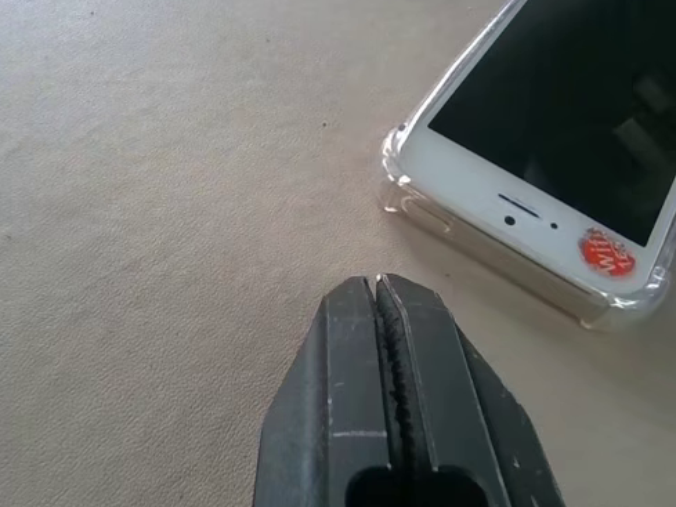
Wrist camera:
The spot at pixel 53,478 and the spot at pixel 549,218: distance? (Unit: cm) Tell me briefly. Answer: I get 10.3 cm.
The spot at pixel 212,419 and the spot at pixel 333,279: distance? (Unit: cm) Tell me briefly. Answer: I get 4.0 cm.
The spot at pixel 575,412 and the spot at pixel 191,156: distance? (Unit: cm) Tell me briefly. Answer: I get 10.2 cm.
Checking: how far is the spot at pixel 212,419 from my camera right now? (Unit: cm) Tell me briefly. Answer: Its depth is about 9.6 cm.
